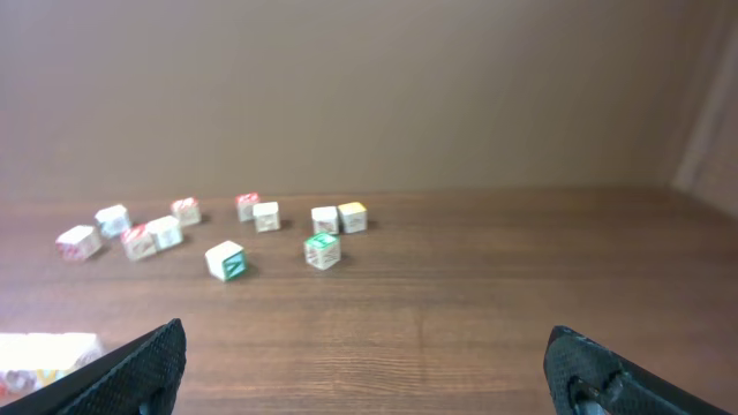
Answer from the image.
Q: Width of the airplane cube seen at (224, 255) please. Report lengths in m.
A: ~0.042 m.
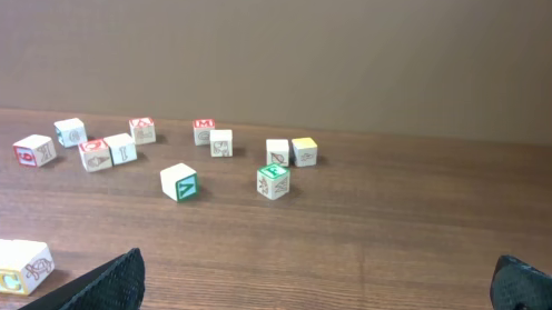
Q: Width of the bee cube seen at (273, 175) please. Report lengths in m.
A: ~0.039 m.
